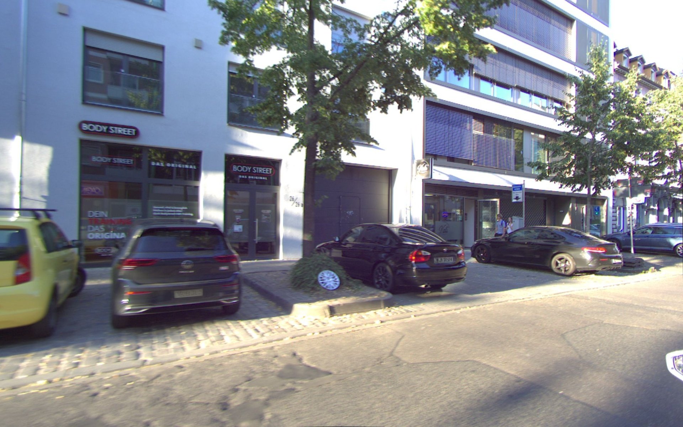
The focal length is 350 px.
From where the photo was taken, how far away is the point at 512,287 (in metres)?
8.14

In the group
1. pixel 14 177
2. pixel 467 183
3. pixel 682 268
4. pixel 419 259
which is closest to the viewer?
pixel 419 259

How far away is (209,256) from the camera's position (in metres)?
4.80

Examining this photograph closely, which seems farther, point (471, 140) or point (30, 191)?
point (471, 140)

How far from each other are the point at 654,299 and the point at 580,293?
1.22m

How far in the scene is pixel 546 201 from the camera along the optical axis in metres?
22.6

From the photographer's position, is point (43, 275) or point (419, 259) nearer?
point (43, 275)

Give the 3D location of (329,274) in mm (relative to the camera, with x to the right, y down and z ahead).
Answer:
(-283, 1087, 6785)

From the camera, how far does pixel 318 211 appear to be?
44.6ft

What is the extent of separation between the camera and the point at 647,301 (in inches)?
266

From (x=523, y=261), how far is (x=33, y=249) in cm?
1208

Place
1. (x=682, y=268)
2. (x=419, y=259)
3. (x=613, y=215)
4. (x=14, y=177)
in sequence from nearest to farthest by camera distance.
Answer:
(x=419, y=259) < (x=14, y=177) < (x=682, y=268) < (x=613, y=215)

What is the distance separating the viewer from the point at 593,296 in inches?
284

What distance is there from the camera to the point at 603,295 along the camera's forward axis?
7.27 metres

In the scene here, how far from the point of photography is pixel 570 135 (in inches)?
542

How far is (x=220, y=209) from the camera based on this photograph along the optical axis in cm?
1120

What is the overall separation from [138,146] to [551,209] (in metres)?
23.4

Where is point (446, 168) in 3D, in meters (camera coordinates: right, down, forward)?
(4.77, -2.11, 16.32)

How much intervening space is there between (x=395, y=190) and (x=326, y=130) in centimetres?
831

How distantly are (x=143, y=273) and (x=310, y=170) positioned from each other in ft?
12.3

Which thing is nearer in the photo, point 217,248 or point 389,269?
point 217,248

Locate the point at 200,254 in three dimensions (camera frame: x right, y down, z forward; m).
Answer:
(-1.96, 0.50, 4.79)

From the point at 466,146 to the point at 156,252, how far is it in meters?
15.7
